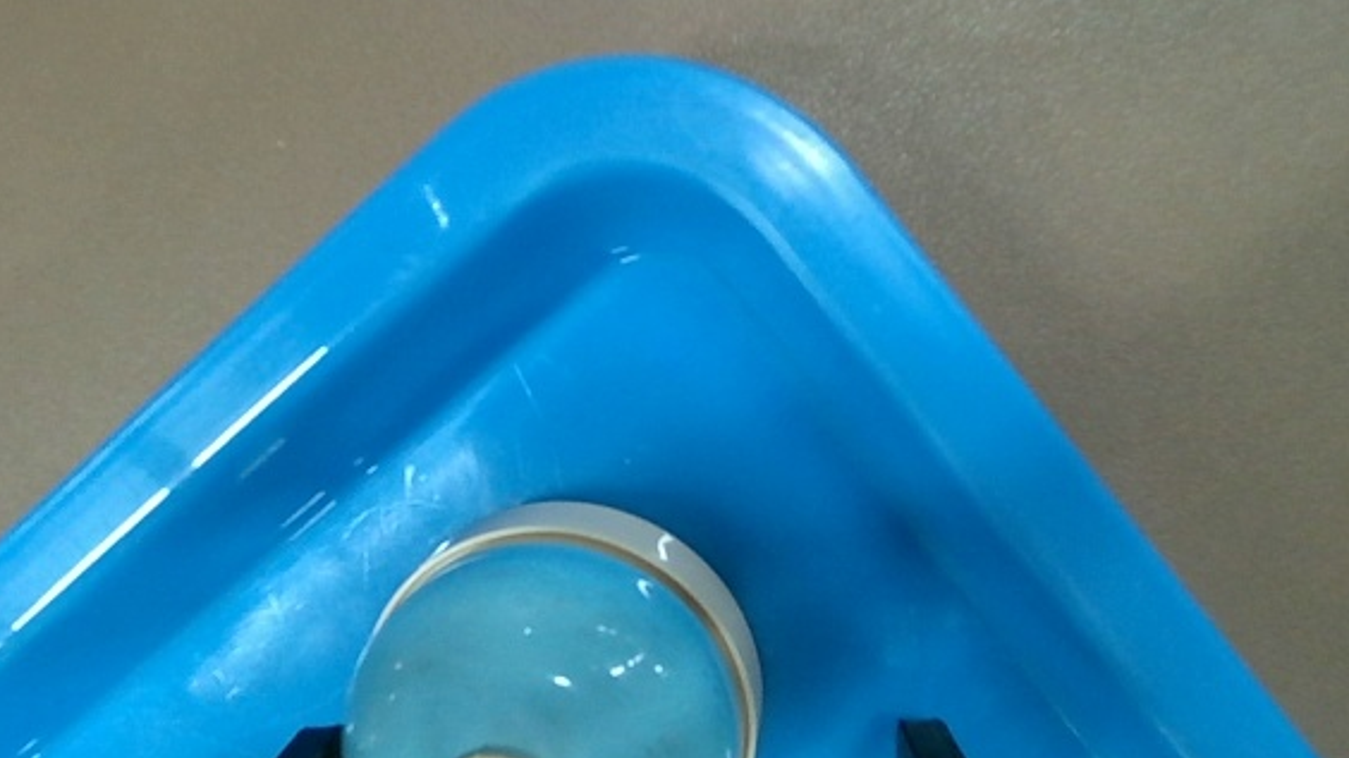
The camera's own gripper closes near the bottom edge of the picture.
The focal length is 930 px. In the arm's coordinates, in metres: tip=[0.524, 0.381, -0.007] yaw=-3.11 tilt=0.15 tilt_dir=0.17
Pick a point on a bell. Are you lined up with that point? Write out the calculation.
Bell: at (553, 747)
Spot straight below the gripper: (623, 739)
Error right in the picture ≈ 0.001 m
Error up in the picture ≈ 0.021 m
Picture right, in the arm's axes = (cos(yaw), sin(yaw)) = (cos(-3.11), sin(-3.11)) = (-1.000, -0.032)
Picture up, in the arm's axes = (-sin(yaw), cos(yaw)) = (0.032, -1.000)
Move = error right × picture right + error up × picture up = 0.001 × (-1.000, -0.032) + 0.021 × (0.032, -1.000) = (0.000, -0.021) m
Target = tip + move = (0.524, 0.381) + (0.000, -0.021) = (0.524, 0.360) m
Length of the move = √(0.000² + (-0.021)²) = 0.021 m
Lined up (within 0.02 m)? 0.021 ≥ 0.02, so no
